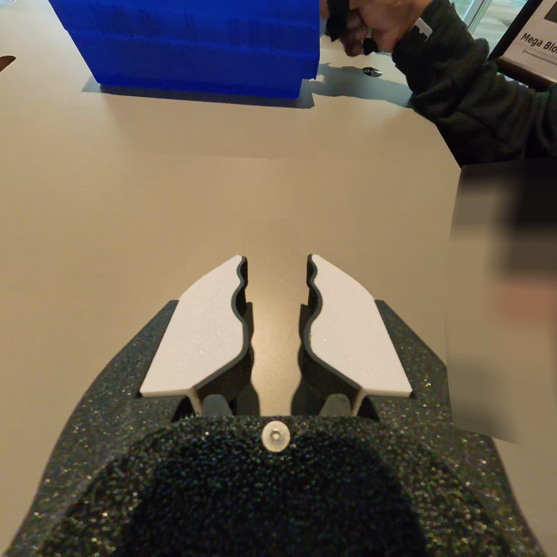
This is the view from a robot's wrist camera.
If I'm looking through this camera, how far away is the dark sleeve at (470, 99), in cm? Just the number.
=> 31.7
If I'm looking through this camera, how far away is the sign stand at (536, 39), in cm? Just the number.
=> 50.6
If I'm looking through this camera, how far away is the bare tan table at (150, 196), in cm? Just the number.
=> 22.3
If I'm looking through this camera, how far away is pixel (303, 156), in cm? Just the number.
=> 27.4
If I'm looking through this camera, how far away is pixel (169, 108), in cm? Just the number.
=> 29.5
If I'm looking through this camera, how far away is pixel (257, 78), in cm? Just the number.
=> 30.5
